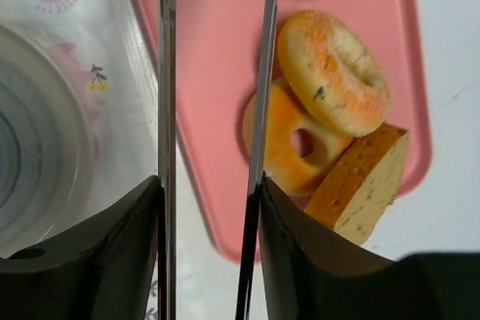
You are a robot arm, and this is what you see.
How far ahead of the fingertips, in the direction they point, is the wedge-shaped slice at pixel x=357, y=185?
6.1 cm in the pointing direction.

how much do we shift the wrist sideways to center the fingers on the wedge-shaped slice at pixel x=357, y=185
Close to 9.6 cm to the right.

